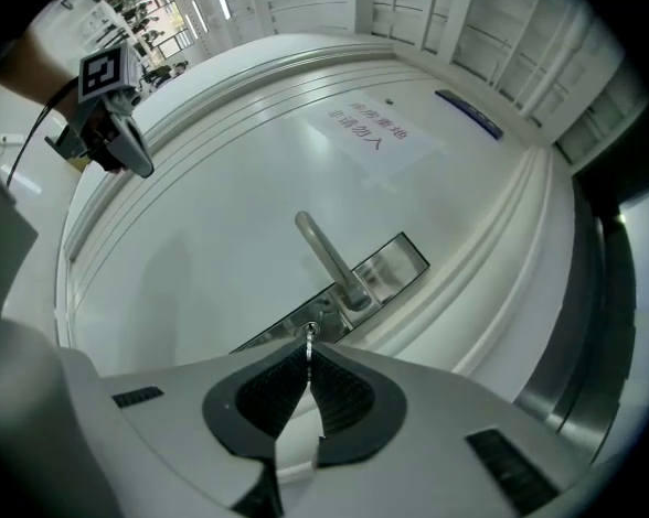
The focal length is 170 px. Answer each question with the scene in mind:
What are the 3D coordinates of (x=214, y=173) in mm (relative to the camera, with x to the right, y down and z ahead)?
(-248, -196, 310)

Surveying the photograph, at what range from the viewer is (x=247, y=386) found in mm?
48

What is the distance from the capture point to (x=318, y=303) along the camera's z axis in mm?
228

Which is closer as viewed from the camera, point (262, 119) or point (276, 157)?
point (276, 157)

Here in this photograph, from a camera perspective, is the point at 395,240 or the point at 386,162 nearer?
the point at 395,240

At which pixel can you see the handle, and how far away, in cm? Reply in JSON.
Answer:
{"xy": [328, 259], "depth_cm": 18.0}

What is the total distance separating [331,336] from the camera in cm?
21.2

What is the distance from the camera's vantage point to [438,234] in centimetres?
25.6

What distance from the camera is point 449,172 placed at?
0.293 m

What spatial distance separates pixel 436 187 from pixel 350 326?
0.998ft

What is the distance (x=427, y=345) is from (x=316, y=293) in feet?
0.533

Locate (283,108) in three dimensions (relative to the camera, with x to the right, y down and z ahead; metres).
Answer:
(-0.113, -0.430, 0.369)

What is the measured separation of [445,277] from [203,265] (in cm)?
39.0

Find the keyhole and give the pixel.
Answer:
(311, 328)

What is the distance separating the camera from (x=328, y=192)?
0.282 meters

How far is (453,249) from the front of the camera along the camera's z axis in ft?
0.811

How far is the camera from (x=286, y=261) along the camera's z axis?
0.827ft

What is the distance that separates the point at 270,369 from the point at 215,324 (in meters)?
0.231

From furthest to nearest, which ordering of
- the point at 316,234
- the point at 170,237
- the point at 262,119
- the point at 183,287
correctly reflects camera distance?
the point at 262,119 → the point at 170,237 → the point at 183,287 → the point at 316,234
